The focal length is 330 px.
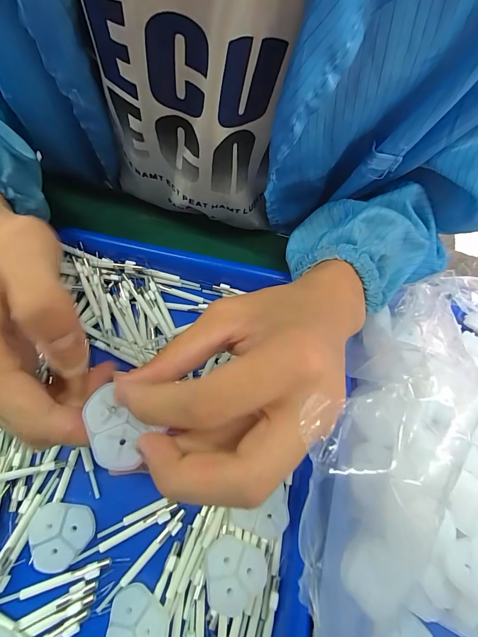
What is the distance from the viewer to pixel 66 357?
14.1cm

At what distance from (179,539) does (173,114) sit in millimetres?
268

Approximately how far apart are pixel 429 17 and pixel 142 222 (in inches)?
9.80

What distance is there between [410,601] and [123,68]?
347 millimetres

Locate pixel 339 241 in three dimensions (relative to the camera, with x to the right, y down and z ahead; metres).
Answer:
(0.068, -0.052, 0.224)

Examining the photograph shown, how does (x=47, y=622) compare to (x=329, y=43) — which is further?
(x=47, y=622)

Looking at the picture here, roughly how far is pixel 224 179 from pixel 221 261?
70mm

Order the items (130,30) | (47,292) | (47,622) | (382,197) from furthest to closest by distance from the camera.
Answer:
1. (382,197)
2. (47,622)
3. (130,30)
4. (47,292)

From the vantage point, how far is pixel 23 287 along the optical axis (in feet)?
0.424

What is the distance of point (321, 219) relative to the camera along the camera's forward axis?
0.821 feet

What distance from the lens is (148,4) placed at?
0.150 m

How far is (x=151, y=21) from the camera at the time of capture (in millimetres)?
156

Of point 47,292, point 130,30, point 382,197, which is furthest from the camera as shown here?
point 382,197

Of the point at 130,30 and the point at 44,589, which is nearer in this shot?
the point at 130,30

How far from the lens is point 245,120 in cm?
20.1

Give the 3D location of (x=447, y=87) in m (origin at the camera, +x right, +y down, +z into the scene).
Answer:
(0.111, -0.123, 0.175)

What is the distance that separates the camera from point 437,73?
0.175 m

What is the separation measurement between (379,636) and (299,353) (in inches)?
7.76

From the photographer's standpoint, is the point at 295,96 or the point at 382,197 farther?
the point at 382,197

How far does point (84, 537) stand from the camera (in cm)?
20.8

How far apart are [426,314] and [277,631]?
0.731 feet

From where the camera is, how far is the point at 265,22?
0.154 meters

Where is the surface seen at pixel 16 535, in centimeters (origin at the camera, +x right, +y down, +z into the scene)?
(-13.9, 13.6, 20.6)
